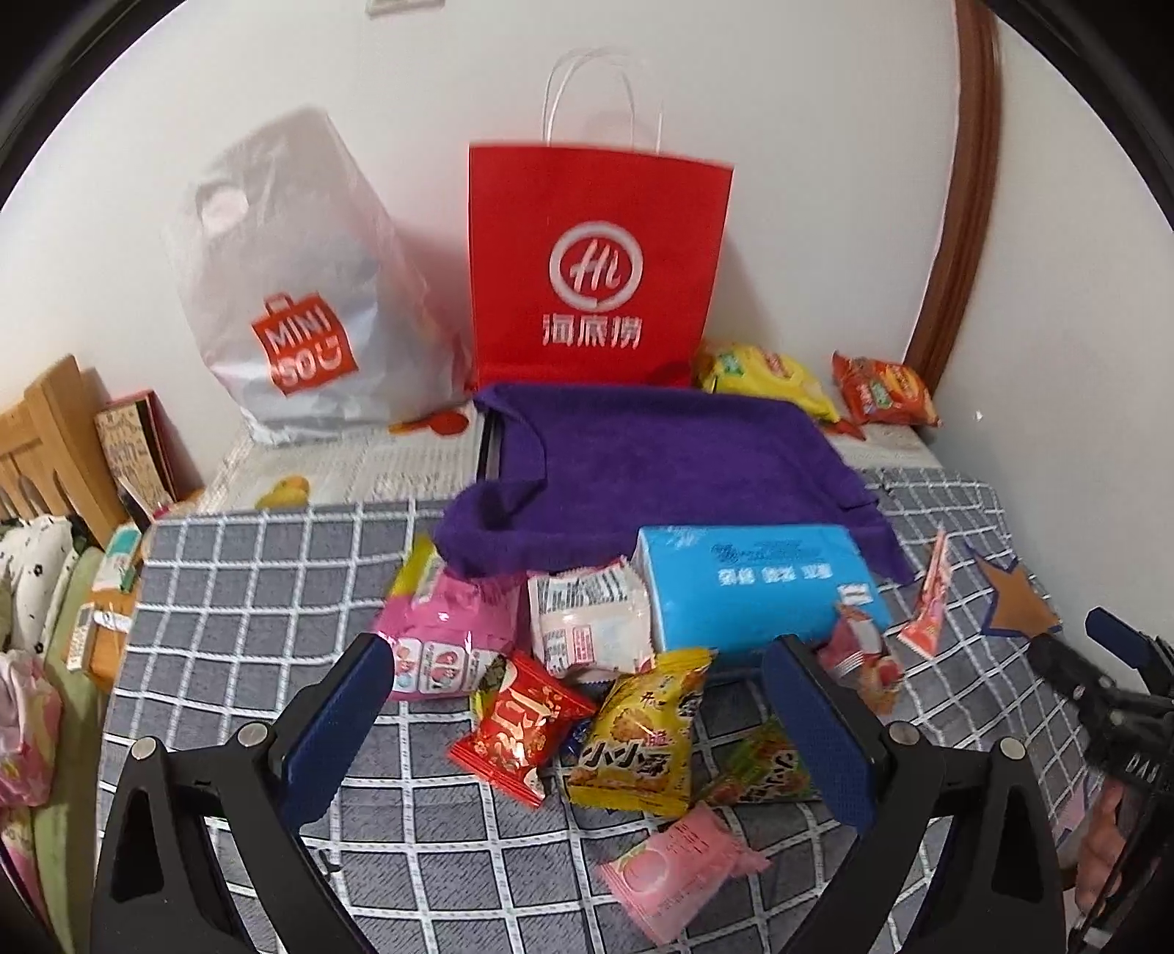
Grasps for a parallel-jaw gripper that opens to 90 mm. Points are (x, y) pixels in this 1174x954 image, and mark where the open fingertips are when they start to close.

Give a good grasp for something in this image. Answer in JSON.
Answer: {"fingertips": [[913, 580], [949, 603]]}

